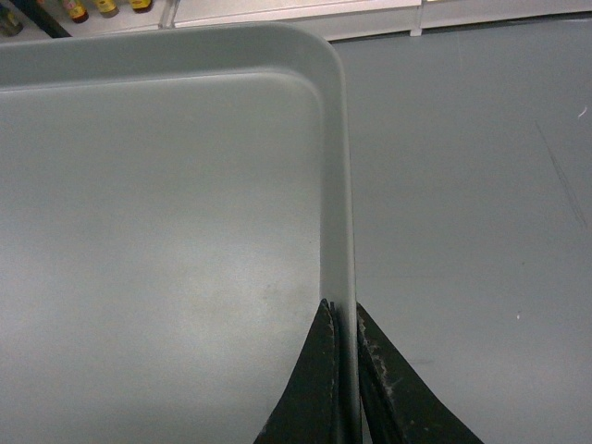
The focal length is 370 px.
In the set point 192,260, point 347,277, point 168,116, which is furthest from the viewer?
point 168,116

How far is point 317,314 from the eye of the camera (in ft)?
0.29

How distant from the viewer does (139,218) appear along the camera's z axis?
4.82 inches

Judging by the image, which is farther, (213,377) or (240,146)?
(240,146)

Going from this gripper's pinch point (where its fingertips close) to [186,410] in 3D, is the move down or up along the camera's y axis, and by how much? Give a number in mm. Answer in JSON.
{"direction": "down", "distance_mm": 25}

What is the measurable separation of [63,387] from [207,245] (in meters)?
0.06

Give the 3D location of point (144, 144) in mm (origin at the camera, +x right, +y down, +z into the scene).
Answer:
(-59, -31, 138)

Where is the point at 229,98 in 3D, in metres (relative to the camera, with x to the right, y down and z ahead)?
(-0.028, -0.050, 0.144)

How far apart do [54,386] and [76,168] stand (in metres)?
0.07

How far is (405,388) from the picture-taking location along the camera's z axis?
2.70 inches

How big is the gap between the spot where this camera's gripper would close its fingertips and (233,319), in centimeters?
2.9

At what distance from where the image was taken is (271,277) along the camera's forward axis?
4.33 inches

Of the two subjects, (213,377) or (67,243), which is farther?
(67,243)

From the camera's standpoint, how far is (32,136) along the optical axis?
146 mm

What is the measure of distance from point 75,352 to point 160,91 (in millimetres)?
102

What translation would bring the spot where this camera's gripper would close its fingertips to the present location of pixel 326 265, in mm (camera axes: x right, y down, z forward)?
(-2, -12, 6)

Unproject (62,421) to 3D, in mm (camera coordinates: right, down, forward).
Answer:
(-64, 52, 98)

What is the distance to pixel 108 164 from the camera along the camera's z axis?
135 mm

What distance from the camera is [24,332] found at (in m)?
0.11

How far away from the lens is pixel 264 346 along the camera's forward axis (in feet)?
0.33

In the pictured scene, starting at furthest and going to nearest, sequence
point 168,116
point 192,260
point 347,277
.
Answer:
point 168,116, point 192,260, point 347,277

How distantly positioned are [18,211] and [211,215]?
0.238ft

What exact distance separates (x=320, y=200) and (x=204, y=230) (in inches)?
1.51

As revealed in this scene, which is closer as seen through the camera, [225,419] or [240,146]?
[225,419]

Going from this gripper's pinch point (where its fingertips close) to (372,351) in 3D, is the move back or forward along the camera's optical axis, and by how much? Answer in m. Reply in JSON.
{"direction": "back", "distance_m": 0.024}

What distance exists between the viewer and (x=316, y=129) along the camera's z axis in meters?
0.14

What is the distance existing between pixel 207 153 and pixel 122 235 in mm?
41
